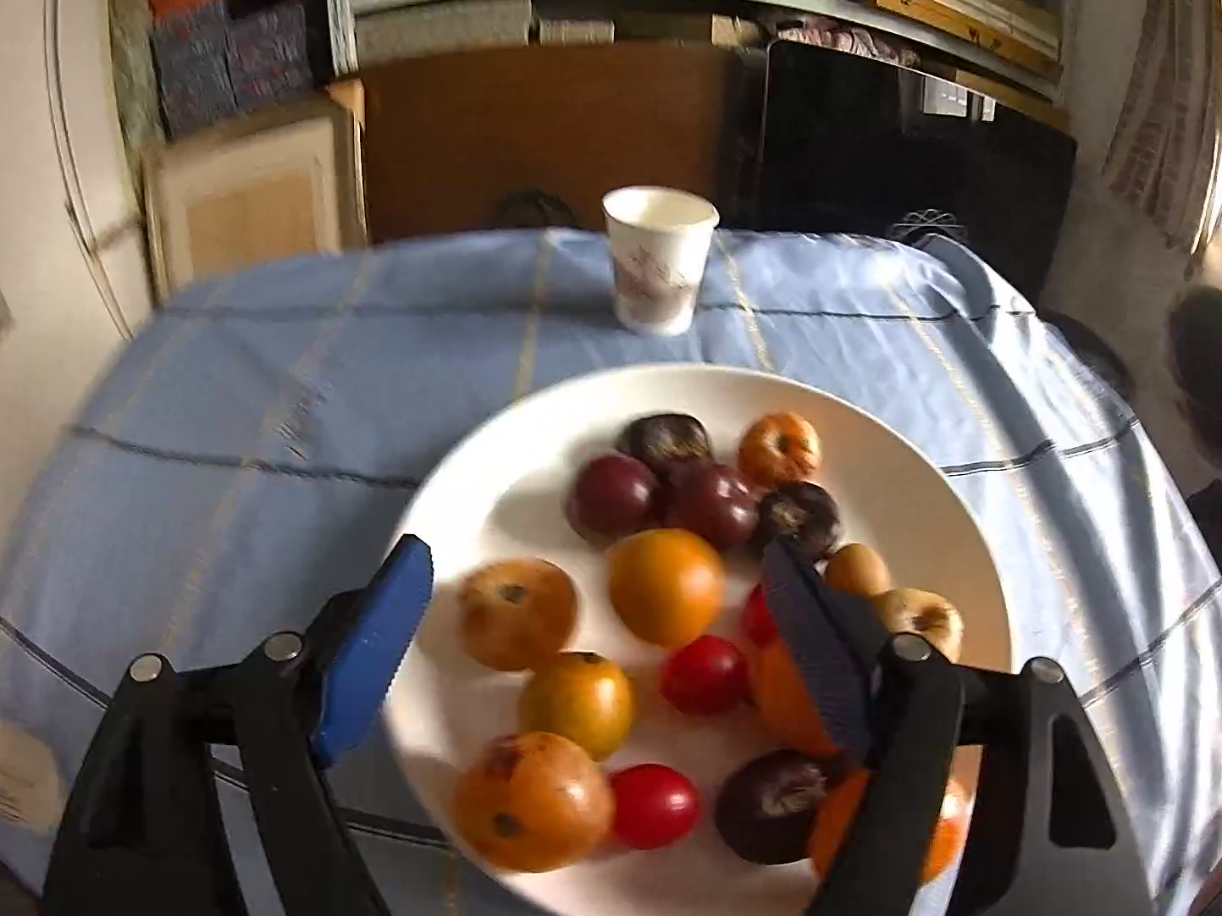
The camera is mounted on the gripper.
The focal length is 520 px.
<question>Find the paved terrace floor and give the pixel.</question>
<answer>I can't find the paved terrace floor in this picture.</answer>
<question>Find a round orange-yellow fruit. Give the pixel, then the depth in centimeters.</question>
<answer>(666,586), 16.4 centimeters</answer>
<question>How far away does the white plate at (511,477) sit from the point where this was shot? Give it in centimeters. Reply in plain English.</question>
<answer>In camera coordinates, the white plate at (511,477) has a depth of 23.0 centimeters.</answer>
